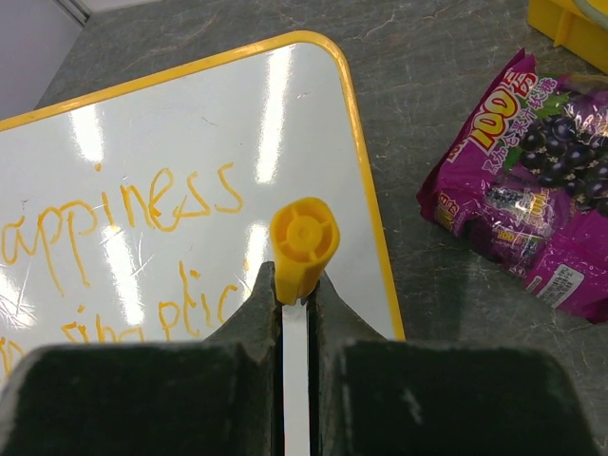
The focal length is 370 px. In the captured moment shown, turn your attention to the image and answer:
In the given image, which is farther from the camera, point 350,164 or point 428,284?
point 428,284

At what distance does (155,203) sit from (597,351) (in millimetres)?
292

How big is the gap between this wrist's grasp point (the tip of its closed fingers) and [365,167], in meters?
0.075

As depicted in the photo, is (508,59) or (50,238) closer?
(50,238)

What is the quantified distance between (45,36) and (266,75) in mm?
769

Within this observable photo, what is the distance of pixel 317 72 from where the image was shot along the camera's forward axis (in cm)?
18.9

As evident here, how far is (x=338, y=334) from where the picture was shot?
3.20 inches

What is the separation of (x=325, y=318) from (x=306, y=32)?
156 mm

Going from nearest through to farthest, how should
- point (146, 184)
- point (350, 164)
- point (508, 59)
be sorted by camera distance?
1. point (350, 164)
2. point (146, 184)
3. point (508, 59)

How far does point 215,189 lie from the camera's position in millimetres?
212

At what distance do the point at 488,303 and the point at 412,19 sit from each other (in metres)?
0.314

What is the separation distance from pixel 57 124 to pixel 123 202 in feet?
0.199

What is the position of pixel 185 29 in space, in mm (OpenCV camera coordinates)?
(-179, -305, 565)

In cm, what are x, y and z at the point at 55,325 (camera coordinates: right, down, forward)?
(-16.6, 6.5, 24.8)

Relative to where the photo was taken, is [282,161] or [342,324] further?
[282,161]

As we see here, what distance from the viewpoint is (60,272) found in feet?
0.794

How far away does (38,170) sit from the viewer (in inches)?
9.04

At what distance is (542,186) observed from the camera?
0.227m

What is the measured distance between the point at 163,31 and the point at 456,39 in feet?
1.482

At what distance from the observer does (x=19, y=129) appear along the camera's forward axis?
22.6 cm

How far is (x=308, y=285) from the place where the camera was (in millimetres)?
89

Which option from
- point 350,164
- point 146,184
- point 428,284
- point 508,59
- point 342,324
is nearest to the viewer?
point 342,324

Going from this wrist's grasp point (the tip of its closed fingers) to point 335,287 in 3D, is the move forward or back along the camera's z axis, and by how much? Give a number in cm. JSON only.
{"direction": "forward", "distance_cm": 6.1}

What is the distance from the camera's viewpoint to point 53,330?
0.814 ft

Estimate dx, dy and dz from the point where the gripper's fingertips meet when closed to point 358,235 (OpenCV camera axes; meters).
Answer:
(0.033, -0.015, 0.051)

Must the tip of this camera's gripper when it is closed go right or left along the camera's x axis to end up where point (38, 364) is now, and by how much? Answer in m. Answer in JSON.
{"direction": "left", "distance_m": 0.022}

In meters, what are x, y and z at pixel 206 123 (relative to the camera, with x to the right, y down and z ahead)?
(-0.053, -0.058, 0.206)
